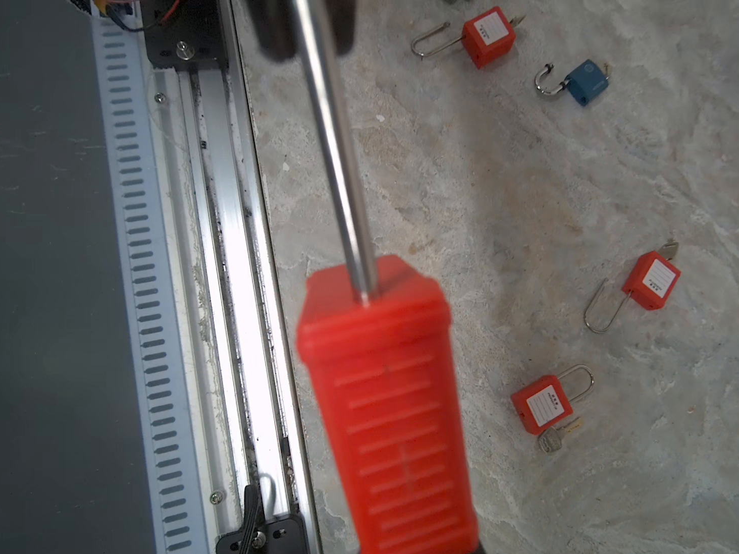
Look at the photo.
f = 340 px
**Sweeping your eyes across the image from right to left, which do you reach first, the red ribbed plastic padlock near (391, 435) or the white label near (542, 406)?**
the white label

**Which horizontal direction in the camera image points from the red ribbed plastic padlock near (391, 435) toward the silver-headed key near (552, 439): left or right?**
right

**If a background remover erased everything farther away than the nearer of the white label near (542, 406) and the red ribbed plastic padlock near (391, 435), would the white label near (542, 406) survive?**
no

**Does the left side of the frame lie nearer to the silver-headed key near (552, 439) than the right side does?**
no

**If the camera may only move in a straight line, which of the silver-headed key near (552, 439) or the red ribbed plastic padlock near (391, 435) is the shorter trip to bump?**
the red ribbed plastic padlock

